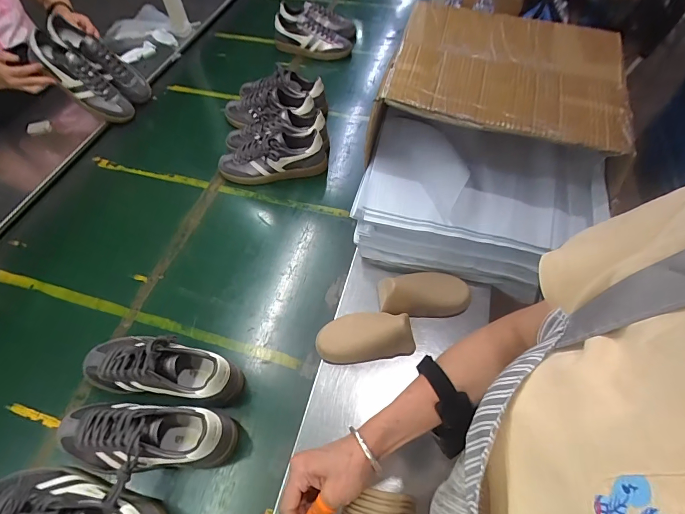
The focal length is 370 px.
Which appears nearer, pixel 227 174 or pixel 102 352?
pixel 102 352

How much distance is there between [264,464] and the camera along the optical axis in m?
0.56

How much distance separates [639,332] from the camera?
0.20m

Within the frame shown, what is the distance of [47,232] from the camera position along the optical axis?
86.9cm

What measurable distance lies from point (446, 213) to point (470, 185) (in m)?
0.09

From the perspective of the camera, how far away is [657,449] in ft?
0.51

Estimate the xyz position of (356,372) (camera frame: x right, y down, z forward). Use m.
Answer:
(0.022, 0.189, 0.606)

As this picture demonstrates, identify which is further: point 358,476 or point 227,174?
point 227,174

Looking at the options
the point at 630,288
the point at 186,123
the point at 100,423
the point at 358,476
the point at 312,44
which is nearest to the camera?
the point at 630,288

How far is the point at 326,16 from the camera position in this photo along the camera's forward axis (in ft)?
4.64

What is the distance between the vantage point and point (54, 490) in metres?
0.50

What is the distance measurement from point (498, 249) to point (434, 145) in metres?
0.22

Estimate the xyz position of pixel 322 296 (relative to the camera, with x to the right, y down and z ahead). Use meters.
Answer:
(-0.038, 0.076, 0.717)

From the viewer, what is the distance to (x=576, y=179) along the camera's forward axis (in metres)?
0.65

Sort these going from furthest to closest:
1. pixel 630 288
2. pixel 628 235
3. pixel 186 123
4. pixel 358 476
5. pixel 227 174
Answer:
pixel 186 123, pixel 227 174, pixel 358 476, pixel 628 235, pixel 630 288

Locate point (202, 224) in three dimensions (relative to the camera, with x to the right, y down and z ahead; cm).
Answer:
(-30.5, -7.1, 80.9)

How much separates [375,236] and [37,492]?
0.61 m

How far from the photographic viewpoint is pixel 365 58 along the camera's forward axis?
1391mm

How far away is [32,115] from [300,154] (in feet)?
2.76

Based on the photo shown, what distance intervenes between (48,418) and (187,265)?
1.101 feet

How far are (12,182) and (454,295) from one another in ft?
4.74

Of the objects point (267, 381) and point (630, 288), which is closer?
point (630, 288)

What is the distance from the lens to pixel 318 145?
34.98 inches
